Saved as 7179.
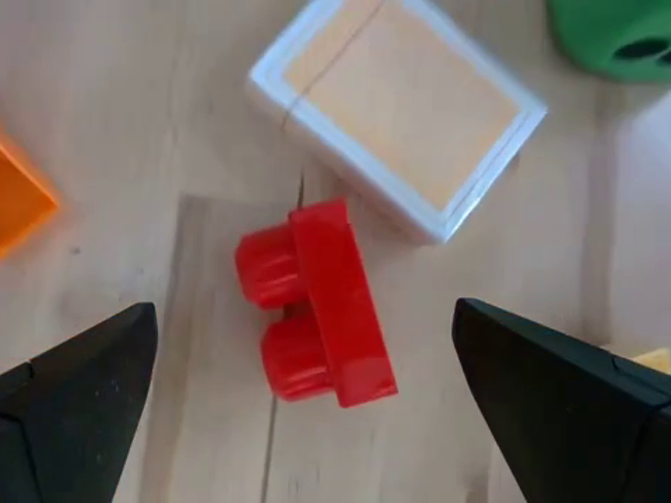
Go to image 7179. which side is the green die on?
Right.
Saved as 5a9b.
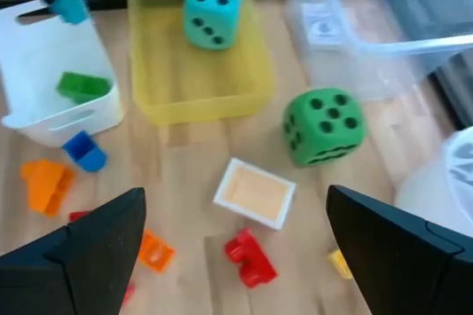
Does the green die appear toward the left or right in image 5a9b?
Right.
